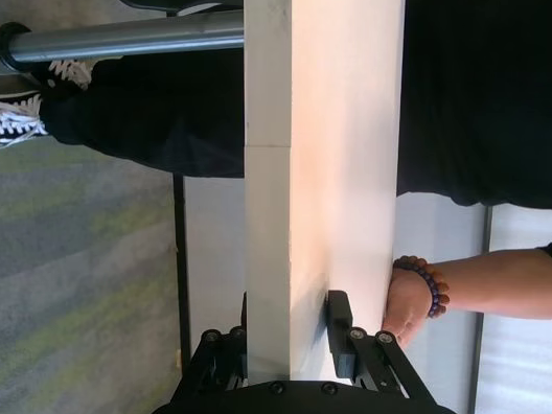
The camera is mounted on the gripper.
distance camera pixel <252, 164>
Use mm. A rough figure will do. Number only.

118

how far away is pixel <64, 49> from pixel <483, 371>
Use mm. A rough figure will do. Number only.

1287

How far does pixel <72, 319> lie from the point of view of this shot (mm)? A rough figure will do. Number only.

1054

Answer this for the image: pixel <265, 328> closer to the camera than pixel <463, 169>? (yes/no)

Yes

